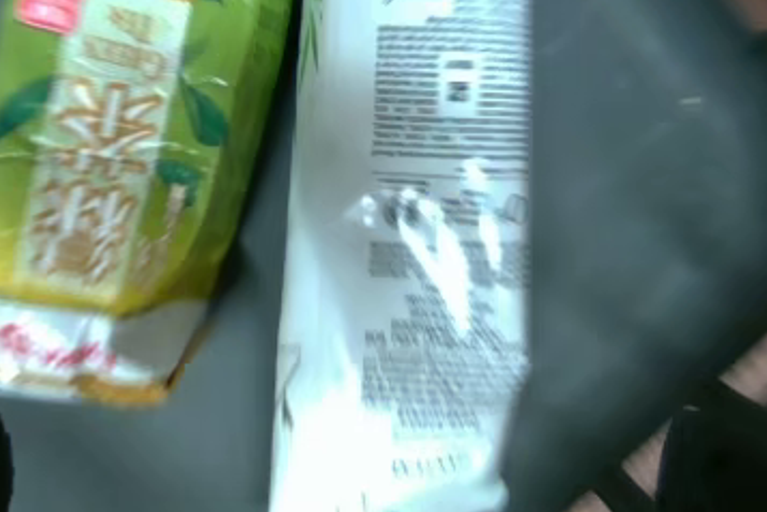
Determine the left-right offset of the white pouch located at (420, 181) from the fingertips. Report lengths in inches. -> 0.9in to the right, more or less.
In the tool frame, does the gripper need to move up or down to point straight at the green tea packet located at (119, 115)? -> The gripper should go up.
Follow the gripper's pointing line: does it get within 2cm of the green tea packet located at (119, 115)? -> Nope.
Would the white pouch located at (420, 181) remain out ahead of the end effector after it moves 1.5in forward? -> Yep.
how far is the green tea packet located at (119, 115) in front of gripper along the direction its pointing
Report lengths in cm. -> Roughly 7.6cm ahead of the tips.
